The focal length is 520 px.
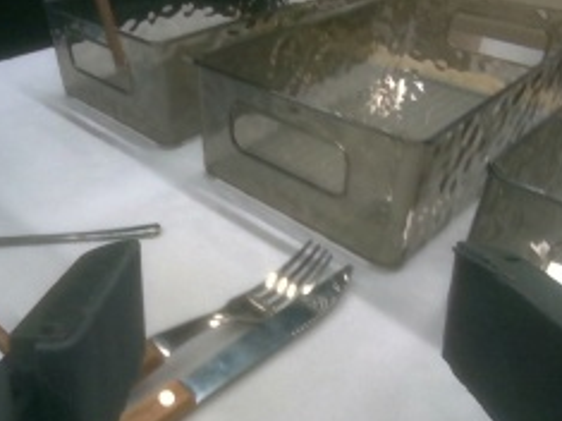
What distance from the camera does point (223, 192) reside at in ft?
1.087

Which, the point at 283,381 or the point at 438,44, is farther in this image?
the point at 438,44

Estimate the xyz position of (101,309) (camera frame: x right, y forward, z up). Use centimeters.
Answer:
(-2.7, 7.4, -1.5)

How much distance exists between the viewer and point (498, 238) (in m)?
0.221

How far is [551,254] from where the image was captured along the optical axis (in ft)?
0.681

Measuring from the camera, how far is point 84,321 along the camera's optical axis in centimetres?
6.9

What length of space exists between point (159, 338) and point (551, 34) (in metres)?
0.373

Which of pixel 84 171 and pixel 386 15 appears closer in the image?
pixel 84 171

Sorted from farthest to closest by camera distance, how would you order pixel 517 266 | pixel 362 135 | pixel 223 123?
1. pixel 223 123
2. pixel 362 135
3. pixel 517 266

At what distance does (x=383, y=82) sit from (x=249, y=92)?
225mm

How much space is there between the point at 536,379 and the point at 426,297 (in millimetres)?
190

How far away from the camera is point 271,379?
218 millimetres

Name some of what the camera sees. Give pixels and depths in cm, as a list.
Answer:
- knife (257, 348): 22.5 cm

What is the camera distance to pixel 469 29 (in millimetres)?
452

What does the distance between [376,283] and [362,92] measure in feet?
0.762

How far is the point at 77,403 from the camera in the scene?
0.213 ft

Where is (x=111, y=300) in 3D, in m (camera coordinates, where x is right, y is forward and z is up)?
(-0.027, 0.079, -0.014)

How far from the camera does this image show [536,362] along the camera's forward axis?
0.076 m
